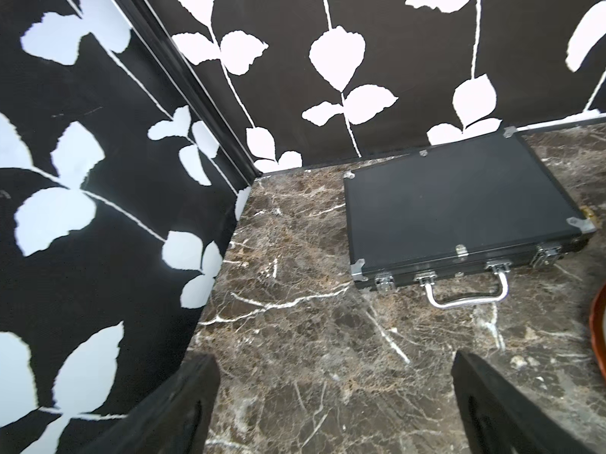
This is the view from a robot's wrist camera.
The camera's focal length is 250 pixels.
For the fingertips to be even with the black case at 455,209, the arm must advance 0.27 metres.
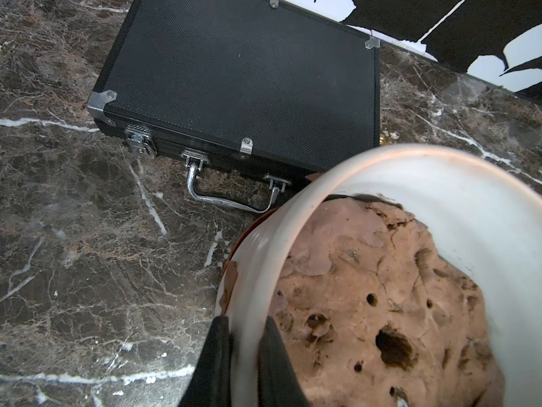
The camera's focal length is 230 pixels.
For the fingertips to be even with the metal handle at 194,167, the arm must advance 0.17 metres.
